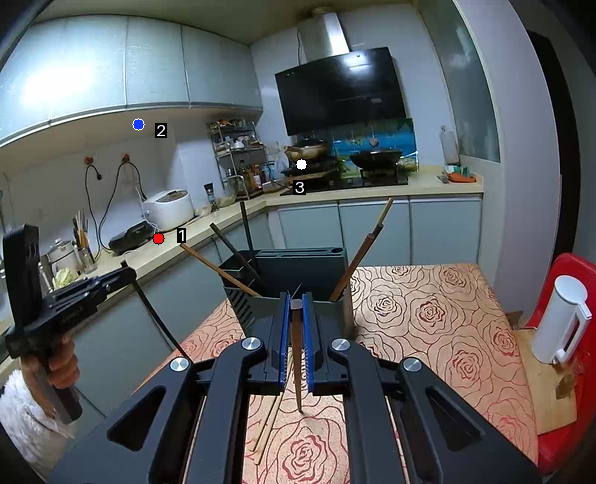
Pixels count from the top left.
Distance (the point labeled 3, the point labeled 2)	104 centimetres
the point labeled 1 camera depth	105 centimetres
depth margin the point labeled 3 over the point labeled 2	44 centimetres
